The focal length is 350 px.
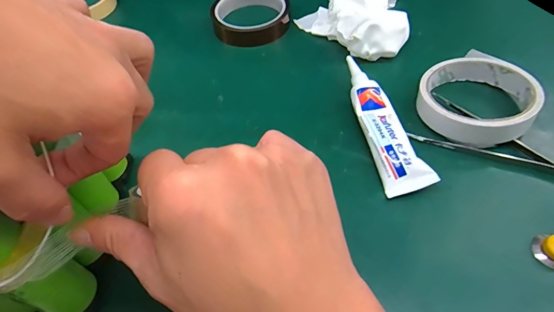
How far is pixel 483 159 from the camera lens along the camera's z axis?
0.898ft

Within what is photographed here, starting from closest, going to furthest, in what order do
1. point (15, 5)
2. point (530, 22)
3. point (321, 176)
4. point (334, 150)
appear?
1. point (15, 5)
2. point (321, 176)
3. point (334, 150)
4. point (530, 22)

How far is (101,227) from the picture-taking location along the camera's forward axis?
167 millimetres

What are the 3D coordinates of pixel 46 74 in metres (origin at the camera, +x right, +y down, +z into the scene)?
(-0.075, -0.026, 0.111)

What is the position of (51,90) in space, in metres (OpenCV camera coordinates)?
(-0.074, -0.021, 0.112)

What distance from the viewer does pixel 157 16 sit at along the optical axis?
18.80 inches

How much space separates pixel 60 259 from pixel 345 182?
0.653 ft

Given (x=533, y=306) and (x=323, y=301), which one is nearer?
(x=323, y=301)

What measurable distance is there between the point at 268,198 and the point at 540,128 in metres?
0.304

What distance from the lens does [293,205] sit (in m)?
0.141

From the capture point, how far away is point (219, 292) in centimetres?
12.9

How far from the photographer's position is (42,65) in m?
0.110

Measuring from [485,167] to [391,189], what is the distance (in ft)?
0.248

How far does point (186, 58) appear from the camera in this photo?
43.5cm

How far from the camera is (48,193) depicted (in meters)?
0.140

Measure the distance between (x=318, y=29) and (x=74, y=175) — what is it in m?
0.308

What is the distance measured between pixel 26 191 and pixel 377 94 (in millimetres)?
263

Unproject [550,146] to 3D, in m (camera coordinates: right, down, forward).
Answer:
(0.235, -0.008, 0.304)

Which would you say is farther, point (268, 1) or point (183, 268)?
point (268, 1)

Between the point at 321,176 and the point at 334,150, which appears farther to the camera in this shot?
the point at 334,150

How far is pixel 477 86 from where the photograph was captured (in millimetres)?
325

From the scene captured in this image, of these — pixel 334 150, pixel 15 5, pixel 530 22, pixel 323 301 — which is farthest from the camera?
pixel 530 22

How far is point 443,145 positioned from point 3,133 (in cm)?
28.5
